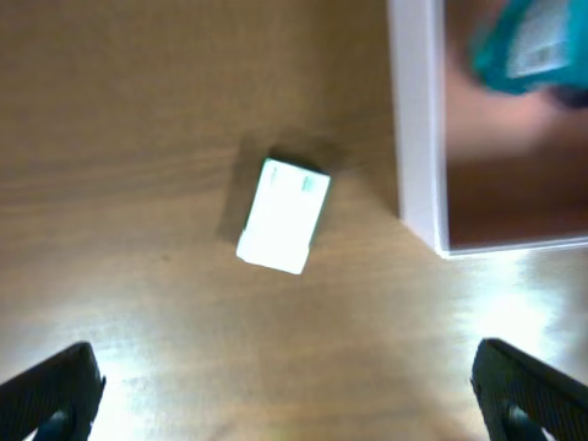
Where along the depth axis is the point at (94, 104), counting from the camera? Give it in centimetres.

33.3 cm

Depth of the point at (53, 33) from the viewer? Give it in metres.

0.320 m

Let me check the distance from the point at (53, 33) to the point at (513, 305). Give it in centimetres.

47.1 cm

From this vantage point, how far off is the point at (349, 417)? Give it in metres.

0.406 m

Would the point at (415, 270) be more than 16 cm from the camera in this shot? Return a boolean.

true

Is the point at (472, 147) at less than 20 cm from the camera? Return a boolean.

false

